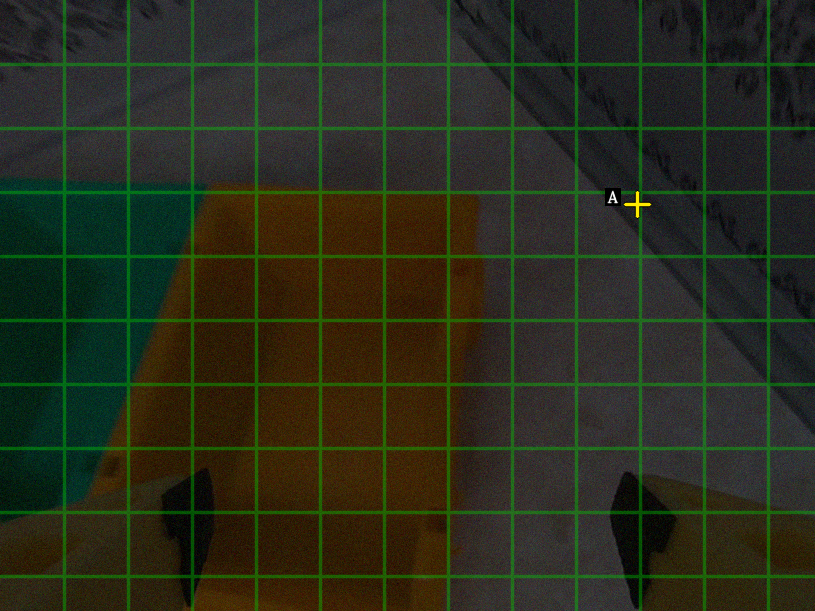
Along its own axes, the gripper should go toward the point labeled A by 14 cm right and 0 cm up.
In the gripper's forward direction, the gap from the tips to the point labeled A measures 22 cm.
